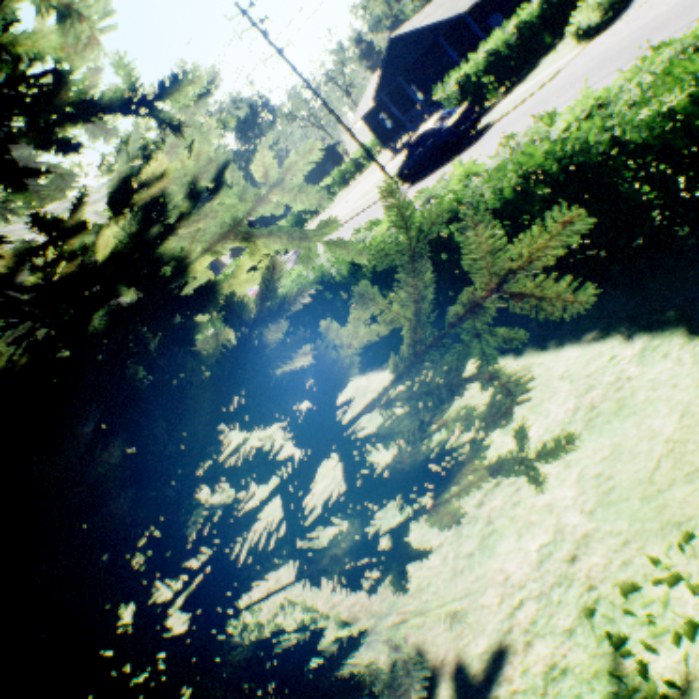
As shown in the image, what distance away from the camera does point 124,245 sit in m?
4.54

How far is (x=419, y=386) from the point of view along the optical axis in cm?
249

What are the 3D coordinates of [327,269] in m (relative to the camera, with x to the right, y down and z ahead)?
(-0.43, -1.52, 11.10)

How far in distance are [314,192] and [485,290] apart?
343cm

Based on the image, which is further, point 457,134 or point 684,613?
point 457,134

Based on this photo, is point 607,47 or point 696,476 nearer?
point 696,476

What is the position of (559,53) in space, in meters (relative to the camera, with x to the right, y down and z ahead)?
(9.12, -13.00, 25.57)

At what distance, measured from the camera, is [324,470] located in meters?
8.83

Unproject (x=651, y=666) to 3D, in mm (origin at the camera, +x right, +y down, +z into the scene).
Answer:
(1567, 1629, 3665)

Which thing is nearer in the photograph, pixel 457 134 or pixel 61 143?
pixel 61 143

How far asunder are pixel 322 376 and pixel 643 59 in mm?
5344

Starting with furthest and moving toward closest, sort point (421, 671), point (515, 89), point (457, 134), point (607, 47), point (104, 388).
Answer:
point (515, 89) > point (457, 134) > point (607, 47) > point (104, 388) > point (421, 671)

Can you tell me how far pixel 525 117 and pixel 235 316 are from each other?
18.9m

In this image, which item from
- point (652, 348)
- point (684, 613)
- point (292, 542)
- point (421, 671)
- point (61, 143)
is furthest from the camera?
point (652, 348)

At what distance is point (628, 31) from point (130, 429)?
2049 centimetres

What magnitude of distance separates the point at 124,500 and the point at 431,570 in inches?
143

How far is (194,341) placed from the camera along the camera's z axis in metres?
4.85

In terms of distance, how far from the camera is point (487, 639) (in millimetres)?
4570

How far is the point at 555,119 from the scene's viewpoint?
22.8ft

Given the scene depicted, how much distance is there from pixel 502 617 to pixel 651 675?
3.94ft

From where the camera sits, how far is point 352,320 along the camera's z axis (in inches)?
105

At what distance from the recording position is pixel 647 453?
15.7ft

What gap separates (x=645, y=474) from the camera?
466cm
